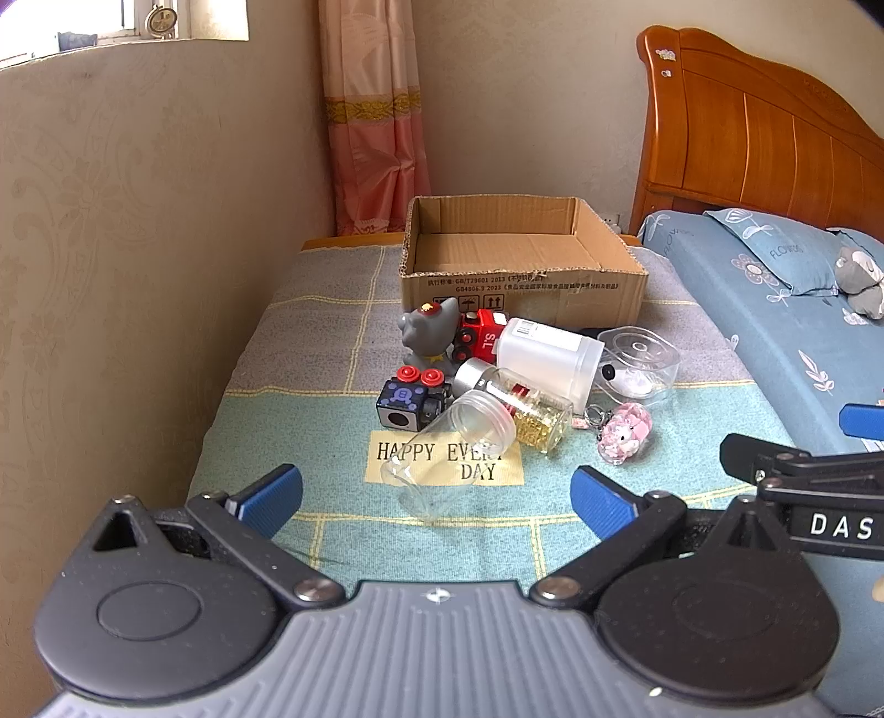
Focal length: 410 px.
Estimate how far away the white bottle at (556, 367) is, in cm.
33.0
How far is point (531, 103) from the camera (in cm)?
103.3
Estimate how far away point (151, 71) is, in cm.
25.1
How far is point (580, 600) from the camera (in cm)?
5.7
